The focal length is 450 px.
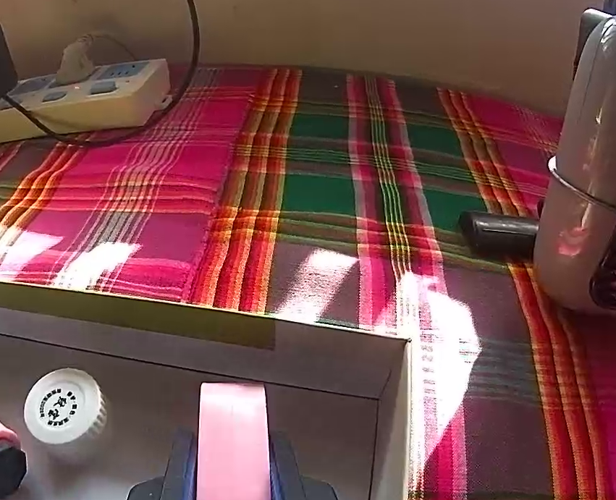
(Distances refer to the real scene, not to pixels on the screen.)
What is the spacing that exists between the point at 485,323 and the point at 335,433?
0.082 metres

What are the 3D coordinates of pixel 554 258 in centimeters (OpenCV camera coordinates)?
(10.7, -0.1, 17.1)

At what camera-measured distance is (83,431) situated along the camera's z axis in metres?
0.105

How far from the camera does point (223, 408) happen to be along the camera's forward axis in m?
0.107

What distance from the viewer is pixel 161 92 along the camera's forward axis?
30.4 centimetres

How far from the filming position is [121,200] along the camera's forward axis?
219 mm

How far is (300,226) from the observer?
20.6 centimetres

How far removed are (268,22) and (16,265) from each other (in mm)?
281

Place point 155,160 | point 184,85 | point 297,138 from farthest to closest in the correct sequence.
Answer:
1. point 184,85
2. point 297,138
3. point 155,160

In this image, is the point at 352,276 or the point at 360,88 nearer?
the point at 352,276

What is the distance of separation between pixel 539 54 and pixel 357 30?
16.1 cm

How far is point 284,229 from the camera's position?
203mm

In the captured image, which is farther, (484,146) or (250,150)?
(484,146)

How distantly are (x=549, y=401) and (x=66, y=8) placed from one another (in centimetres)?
45.2

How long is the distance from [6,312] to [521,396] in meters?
0.195

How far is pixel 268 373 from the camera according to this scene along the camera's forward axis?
13.6 cm

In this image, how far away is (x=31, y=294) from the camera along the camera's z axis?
125mm

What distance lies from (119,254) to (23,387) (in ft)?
0.247

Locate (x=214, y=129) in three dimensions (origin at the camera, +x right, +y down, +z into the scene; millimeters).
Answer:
(-57, -79, 276)

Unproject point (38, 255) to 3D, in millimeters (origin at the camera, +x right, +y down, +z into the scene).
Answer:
(-125, -2, 181)

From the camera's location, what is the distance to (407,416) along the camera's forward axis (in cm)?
10.0

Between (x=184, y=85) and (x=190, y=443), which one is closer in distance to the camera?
(x=190, y=443)

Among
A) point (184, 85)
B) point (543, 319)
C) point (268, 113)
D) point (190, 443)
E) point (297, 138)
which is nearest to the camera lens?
point (190, 443)
